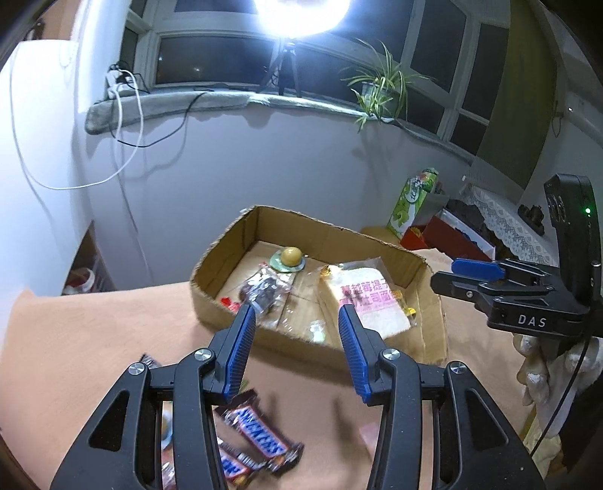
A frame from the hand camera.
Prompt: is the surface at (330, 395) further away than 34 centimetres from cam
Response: No

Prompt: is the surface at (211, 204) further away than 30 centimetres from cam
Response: Yes

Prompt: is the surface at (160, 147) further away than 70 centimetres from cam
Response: No

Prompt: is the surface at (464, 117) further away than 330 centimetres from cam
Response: No

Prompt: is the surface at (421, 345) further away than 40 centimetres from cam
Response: No

